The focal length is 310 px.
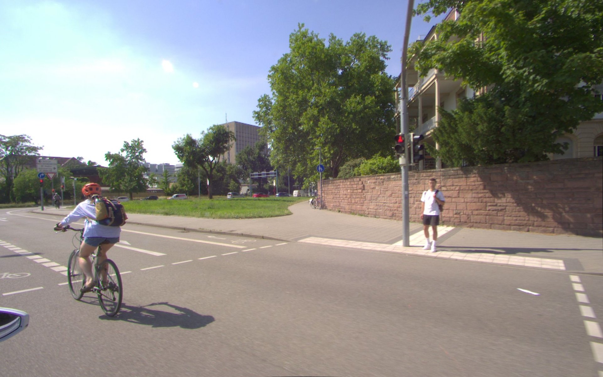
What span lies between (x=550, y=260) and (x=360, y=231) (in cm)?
619

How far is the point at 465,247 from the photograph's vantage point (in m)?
8.79

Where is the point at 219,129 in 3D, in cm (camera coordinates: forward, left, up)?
(4480, 1197, 897)

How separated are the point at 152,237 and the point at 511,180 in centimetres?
1327

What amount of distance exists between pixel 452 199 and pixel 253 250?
866cm

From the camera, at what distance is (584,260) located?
6.98 meters

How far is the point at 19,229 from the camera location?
1451 centimetres

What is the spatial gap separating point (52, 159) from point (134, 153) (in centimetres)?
4710

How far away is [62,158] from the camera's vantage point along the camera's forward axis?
3343 cm

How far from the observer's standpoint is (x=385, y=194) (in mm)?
15897

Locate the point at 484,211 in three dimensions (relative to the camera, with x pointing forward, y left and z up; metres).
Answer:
(11.68, -6.93, -0.65)

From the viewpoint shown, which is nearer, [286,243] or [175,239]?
[286,243]

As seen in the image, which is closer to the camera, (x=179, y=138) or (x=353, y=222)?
(x=353, y=222)

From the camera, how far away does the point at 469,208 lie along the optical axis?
1214 cm

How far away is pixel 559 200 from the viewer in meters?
9.99

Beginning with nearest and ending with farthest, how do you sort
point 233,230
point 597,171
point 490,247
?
point 490,247
point 597,171
point 233,230

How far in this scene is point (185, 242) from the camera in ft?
34.0

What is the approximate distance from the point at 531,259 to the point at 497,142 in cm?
497

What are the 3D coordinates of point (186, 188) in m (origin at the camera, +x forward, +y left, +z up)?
(78.03, 29.13, 1.43)

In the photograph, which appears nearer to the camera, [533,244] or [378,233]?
[533,244]

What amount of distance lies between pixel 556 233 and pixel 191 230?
45.6 feet

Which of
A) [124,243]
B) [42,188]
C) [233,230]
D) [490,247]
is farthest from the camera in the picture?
[42,188]

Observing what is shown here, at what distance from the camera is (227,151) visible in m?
47.0
